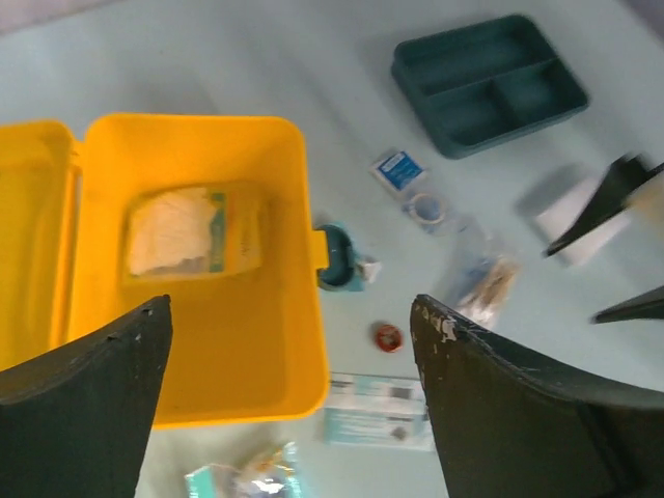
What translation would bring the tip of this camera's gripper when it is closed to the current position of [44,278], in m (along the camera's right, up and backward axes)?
(-0.177, 0.000, -0.132)

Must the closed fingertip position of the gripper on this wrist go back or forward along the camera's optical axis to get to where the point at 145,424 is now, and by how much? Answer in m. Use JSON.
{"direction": "back", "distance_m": 0.030}

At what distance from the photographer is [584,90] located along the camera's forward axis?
0.567 meters

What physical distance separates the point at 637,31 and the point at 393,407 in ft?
2.155

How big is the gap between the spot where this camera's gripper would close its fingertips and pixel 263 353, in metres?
0.261

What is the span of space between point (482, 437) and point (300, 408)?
0.637ft

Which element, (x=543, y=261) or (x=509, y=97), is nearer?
(x=543, y=261)

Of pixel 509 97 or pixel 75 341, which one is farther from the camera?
pixel 509 97

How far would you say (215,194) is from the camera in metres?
0.402

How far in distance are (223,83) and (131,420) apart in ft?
1.468

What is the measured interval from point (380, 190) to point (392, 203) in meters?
0.020

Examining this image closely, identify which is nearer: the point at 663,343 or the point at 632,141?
the point at 663,343

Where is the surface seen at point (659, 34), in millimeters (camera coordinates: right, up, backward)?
(476, 313, -691)

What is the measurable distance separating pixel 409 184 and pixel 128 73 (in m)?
0.327

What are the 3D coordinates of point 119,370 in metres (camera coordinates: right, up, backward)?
(-0.050, -0.029, -0.101)

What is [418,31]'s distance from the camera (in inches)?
22.94

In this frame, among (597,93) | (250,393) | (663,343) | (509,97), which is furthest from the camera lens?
(597,93)

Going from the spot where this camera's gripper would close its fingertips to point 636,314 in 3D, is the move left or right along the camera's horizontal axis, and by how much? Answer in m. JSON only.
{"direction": "right", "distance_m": 0.210}

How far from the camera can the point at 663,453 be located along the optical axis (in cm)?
5.4

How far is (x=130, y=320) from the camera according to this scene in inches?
4.45

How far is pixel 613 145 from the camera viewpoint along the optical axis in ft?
1.923

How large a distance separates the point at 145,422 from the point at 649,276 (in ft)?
1.883

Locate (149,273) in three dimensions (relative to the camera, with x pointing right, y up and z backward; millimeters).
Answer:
(-154, -21, -366)

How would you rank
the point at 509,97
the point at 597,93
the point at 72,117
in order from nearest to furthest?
the point at 72,117 < the point at 509,97 < the point at 597,93

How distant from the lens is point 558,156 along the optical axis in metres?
0.560

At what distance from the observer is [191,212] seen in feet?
1.285

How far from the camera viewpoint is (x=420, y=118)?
52.5 centimetres
